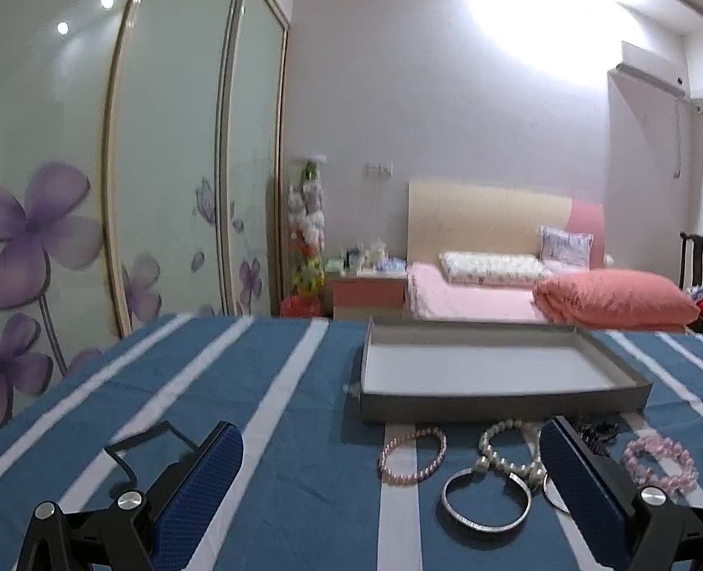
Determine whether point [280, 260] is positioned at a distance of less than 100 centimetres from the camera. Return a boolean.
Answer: False
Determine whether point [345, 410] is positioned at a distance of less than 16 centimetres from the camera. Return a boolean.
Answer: False
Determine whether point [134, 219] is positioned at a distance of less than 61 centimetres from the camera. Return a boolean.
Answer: False
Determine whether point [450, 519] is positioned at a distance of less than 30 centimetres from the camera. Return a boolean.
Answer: True
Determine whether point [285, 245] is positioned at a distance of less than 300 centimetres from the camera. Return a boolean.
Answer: True
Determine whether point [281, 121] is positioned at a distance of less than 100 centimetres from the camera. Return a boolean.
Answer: False
